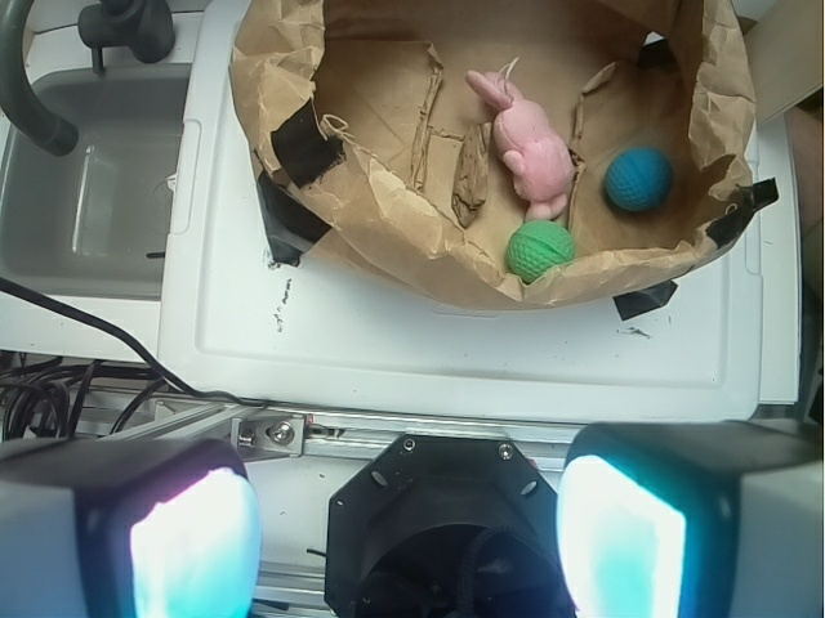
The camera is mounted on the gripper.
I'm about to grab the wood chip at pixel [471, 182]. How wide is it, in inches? 0.8in
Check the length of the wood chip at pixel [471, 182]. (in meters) 0.065m
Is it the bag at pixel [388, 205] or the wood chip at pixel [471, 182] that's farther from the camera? the wood chip
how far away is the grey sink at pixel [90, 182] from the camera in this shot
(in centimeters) 36.2cm
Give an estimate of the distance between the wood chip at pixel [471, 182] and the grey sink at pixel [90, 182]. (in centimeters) 33.5cm
